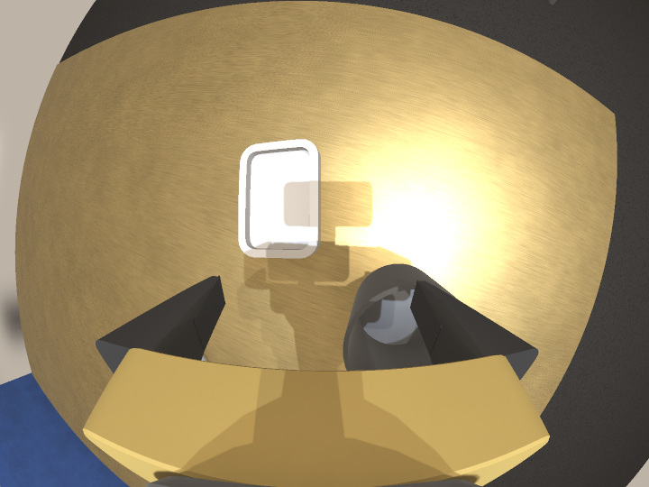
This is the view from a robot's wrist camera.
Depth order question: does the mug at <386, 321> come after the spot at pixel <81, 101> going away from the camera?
No.
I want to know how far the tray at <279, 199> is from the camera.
About 245 mm.
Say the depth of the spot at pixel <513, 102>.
About 199 mm.
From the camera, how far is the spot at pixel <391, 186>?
About 229 mm.
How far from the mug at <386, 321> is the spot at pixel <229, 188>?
About 204 mm.
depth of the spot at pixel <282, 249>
About 239 mm.
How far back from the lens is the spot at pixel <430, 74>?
About 215 mm.
